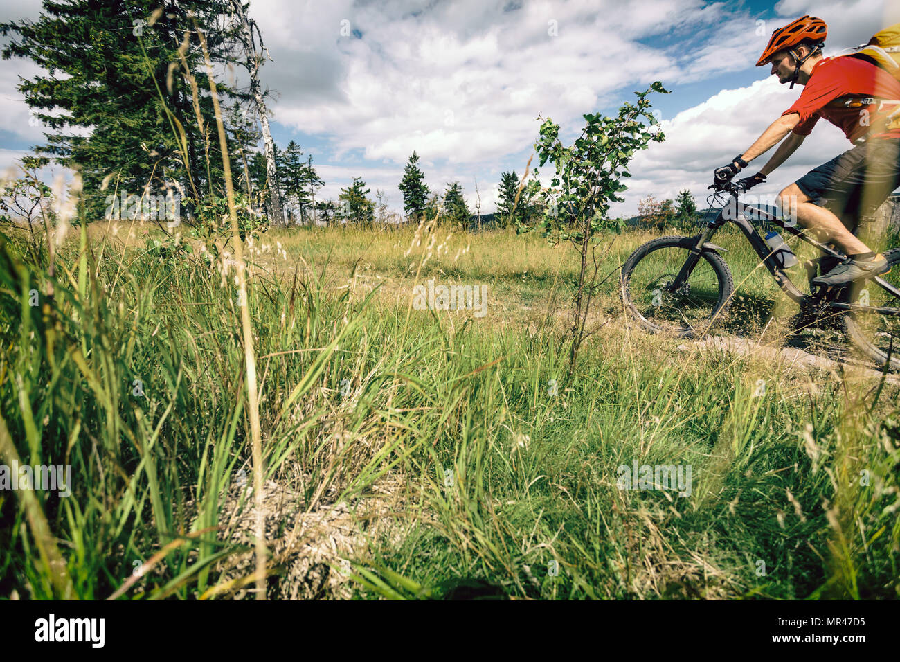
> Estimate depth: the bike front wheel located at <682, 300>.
107.1 in
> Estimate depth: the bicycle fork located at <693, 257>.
98.5 in
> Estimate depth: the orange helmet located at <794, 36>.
83.0 in
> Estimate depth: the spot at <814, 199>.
85.5 in
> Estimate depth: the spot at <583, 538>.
39.5 in
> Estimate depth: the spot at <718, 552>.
38.7 in
